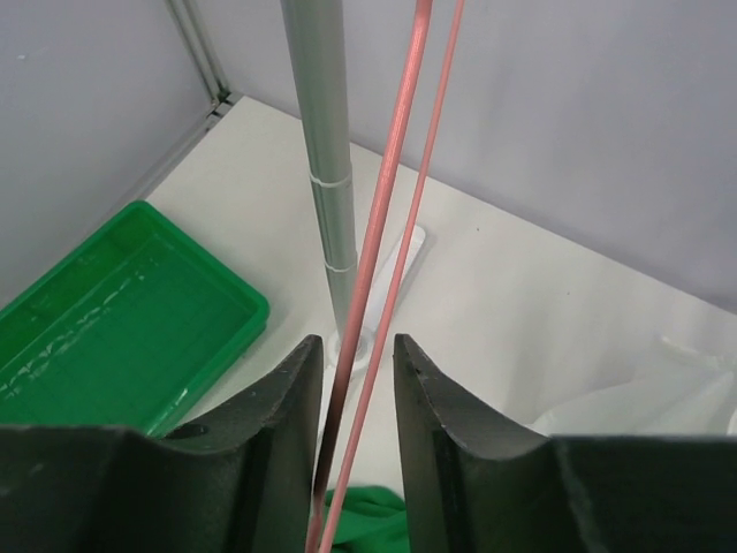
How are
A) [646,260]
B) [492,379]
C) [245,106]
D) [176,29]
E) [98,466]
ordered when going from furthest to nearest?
1. [245,106]
2. [176,29]
3. [646,260]
4. [492,379]
5. [98,466]

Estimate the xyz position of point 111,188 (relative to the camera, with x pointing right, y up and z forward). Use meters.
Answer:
(-0.390, 0.139, 0.678)

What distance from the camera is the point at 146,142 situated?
695mm

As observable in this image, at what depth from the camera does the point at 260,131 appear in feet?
2.290

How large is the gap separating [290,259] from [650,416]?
437 mm

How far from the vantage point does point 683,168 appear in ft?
1.464

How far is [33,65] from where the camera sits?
51.0 centimetres

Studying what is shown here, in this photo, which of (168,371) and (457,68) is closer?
(457,68)

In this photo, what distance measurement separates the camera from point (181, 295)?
57.9cm

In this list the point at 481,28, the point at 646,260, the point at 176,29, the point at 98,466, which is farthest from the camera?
the point at 176,29

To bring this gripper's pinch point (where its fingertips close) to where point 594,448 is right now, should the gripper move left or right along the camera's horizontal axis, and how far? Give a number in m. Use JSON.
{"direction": "right", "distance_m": 0.021}

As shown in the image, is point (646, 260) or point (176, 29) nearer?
point (646, 260)

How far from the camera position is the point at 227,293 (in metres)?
0.576

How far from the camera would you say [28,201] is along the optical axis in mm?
579

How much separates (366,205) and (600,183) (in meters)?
0.294

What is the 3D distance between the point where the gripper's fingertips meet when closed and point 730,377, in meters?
0.223

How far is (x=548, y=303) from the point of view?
1.854 ft

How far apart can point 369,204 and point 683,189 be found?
369 millimetres

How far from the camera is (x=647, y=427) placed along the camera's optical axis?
0.294 m

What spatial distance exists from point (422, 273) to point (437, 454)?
0.531 metres

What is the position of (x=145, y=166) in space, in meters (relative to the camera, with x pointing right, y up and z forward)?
(-0.353, 0.180, 0.709)

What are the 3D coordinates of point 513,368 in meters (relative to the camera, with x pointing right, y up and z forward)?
(0.170, -0.103, 0.531)

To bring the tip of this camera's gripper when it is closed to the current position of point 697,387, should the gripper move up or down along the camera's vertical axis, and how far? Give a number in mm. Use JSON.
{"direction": "down", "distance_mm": 42}

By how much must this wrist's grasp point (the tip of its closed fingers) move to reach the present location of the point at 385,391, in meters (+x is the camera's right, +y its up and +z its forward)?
(0.023, -0.108, 0.374)

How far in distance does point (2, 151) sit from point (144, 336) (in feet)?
0.892

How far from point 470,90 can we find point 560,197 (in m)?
0.178

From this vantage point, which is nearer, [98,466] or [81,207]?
[98,466]
